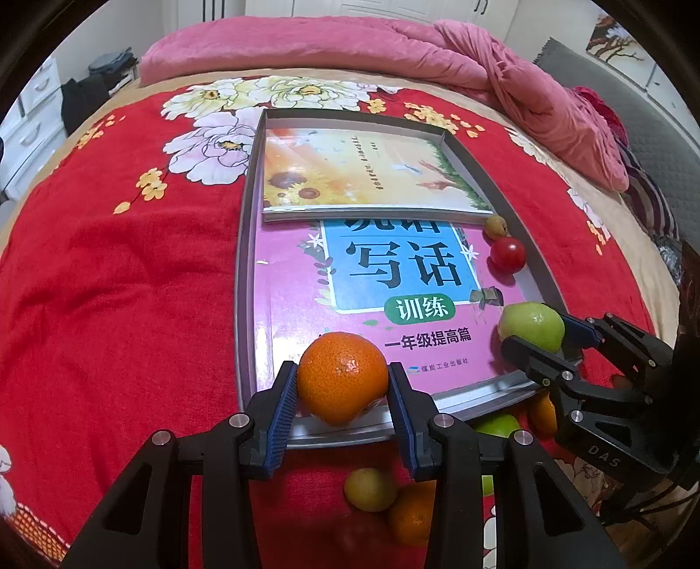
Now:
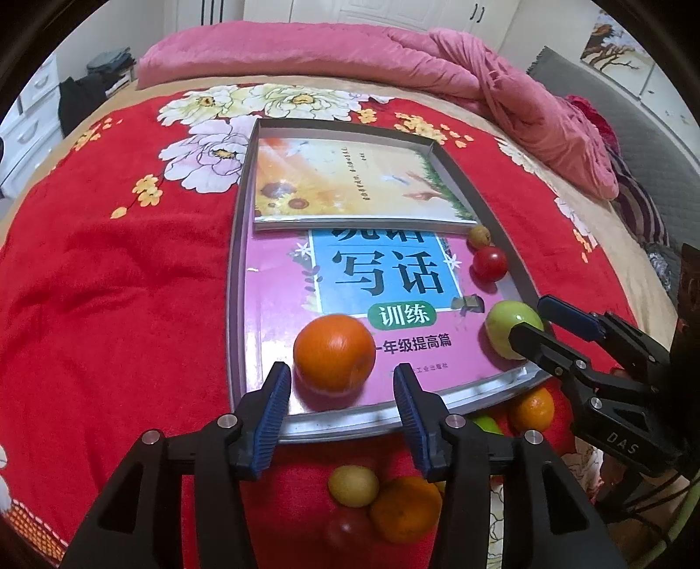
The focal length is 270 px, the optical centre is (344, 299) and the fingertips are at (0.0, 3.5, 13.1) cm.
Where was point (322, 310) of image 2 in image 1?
[336, 304]
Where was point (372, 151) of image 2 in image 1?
[383, 141]
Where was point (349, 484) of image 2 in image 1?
[365, 488]
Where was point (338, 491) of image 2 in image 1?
[353, 495]
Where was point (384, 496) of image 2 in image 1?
[402, 501]
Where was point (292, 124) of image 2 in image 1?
[299, 115]
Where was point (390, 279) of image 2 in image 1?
[407, 270]
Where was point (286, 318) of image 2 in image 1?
[298, 313]
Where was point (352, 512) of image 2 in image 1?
[368, 517]
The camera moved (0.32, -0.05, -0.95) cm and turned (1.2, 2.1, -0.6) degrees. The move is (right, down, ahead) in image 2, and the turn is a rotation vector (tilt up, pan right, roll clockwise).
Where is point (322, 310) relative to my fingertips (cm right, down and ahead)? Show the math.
Same point in image 1: (336, 304)
Lens distortion: small
With the camera's turn undone = (336, 304) rotated by (-1.2, -2.1, 0.6) degrees = (326, 310)
Disparity in x = 326 − 322 = 4 px, too small to triangulate
Estimated depth ≈ 17.1 cm
Right of the camera = (x − centre x) × depth ÷ focal length = (322 − 344) × 17.1 ÷ 270 = -1.4 cm
Down from the camera = (y − centre y) × depth ÷ focal length = (310 − 299) × 17.1 ÷ 270 = 0.7 cm
From the fingertips = (right, down, depth) − fingertips = (-1.4, 0.7, 17.1) − (0.0, 3.5, 13.1) = (-1.4, -2.8, 4.0) cm
Would the fingertips close on that exact spot? no
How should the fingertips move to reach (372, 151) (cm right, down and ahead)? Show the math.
Same point in image 1: (383, 141)
Lens distortion: too large to triangulate
Estimated depth ≈ 27.2 cm
Right of the camera ≈ 3.1 cm
Down from the camera ≈ -16.8 cm
From the fingertips = (right, down, depth) − fingertips = (3.1, -16.8, 27.2) − (0.0, 3.5, 13.1) = (3.1, -20.3, 14.1) cm
Would the fingertips close on that exact spot? no
